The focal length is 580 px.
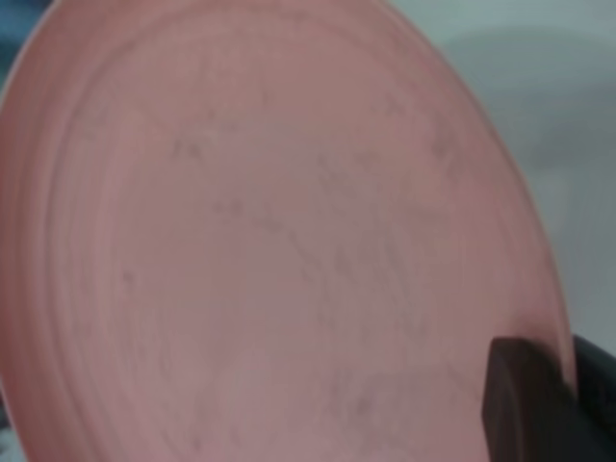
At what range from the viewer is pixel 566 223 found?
212 mm

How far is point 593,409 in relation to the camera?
0.365 feet

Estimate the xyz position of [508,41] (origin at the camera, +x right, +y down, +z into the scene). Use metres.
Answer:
(0.078, -0.074, 0.225)

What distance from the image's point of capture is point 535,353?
11.6 cm

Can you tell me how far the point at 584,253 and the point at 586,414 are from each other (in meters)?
0.110

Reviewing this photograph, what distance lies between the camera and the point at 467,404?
14.6cm

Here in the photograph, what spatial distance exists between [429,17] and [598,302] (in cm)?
13.3

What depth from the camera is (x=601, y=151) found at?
0.665ft

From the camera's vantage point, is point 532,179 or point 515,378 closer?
point 515,378

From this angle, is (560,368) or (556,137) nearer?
(560,368)

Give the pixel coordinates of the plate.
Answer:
[269,241]

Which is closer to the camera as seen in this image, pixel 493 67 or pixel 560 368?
pixel 560 368

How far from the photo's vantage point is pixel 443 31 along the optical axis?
24.5 cm

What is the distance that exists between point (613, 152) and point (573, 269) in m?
0.042

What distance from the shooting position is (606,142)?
201mm

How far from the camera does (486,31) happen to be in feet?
0.755

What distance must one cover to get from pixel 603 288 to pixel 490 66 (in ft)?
0.308

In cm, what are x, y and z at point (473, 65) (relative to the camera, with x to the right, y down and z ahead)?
(6.8, -6.8, 23.7)
